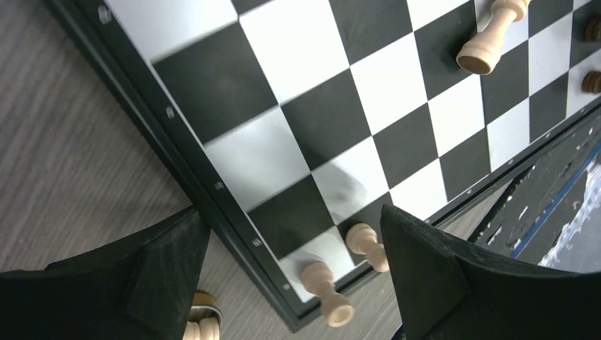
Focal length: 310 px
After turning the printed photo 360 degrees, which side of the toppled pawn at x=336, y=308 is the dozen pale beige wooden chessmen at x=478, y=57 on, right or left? Right
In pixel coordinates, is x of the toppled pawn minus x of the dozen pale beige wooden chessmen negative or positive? Negative
